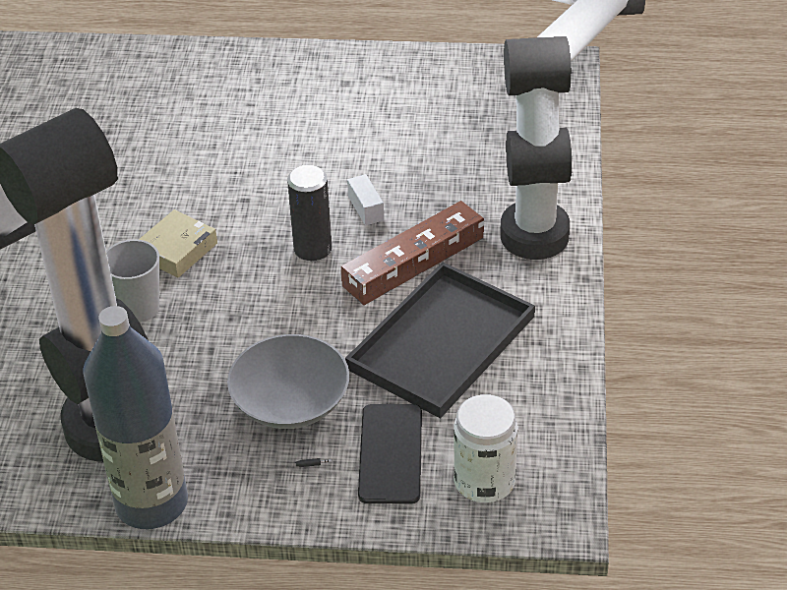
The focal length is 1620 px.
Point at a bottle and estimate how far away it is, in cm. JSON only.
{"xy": [135, 424], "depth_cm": 177.1}
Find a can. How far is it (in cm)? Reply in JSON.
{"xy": [310, 212], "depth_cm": 215.5}
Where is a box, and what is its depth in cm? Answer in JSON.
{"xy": [365, 200], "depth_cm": 225.9}
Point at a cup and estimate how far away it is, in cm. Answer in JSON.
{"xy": [136, 276], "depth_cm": 207.7}
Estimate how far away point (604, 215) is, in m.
3.517
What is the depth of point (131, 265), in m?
2.148
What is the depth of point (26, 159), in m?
1.664
